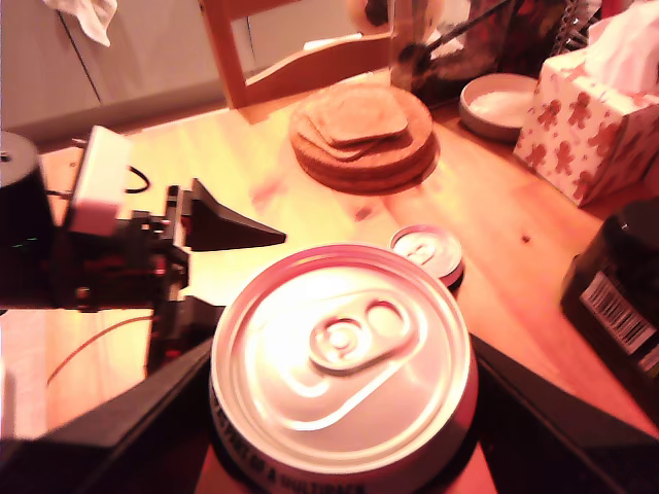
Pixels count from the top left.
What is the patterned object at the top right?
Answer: A tissue box
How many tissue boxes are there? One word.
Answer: One
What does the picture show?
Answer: A close-up can held by a gripper above a wooden table, with another robot arm, round wooden boards, a bowl and a tissue box around it.
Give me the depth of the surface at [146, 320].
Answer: about 0.45 meters
